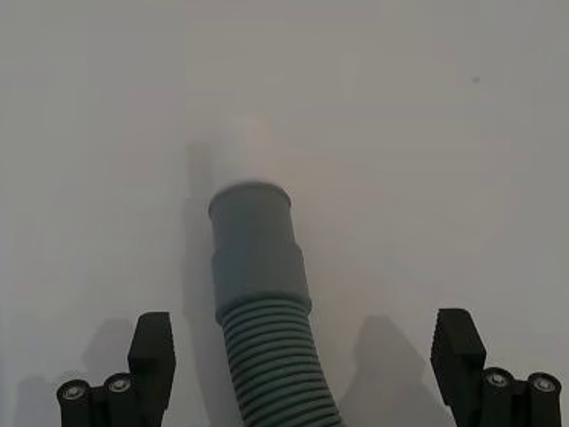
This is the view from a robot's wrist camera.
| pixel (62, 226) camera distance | 192 millimetres |
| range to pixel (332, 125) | 211 millimetres |
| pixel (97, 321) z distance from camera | 176 millimetres |
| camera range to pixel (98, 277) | 184 millimetres |
